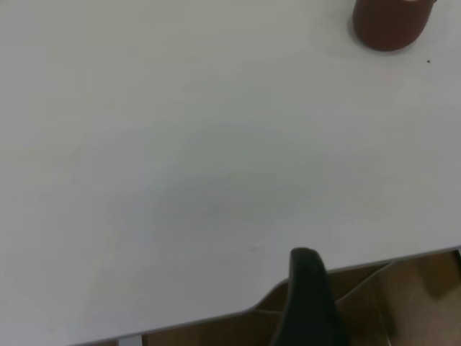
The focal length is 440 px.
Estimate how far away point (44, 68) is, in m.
0.574
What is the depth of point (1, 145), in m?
0.523
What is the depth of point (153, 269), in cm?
45.9
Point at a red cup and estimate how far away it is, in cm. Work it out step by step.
Location: (388, 26)
Edge pixels: (353, 25), (425, 25)
Size in the image = 425 - 353 = 72 px
True size: about 8.8 cm
Depth = focal length * true size / size in the image = 440 * 8.8 / 72 = 53.8 cm
